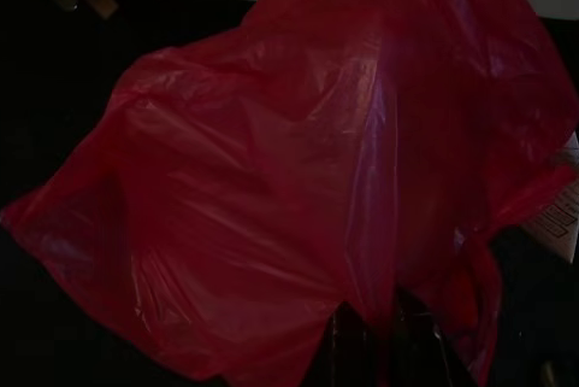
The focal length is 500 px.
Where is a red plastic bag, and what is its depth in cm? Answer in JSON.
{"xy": [330, 152], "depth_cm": 10.4}
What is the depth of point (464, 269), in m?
0.13
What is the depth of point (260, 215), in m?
0.12
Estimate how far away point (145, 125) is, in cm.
13.7
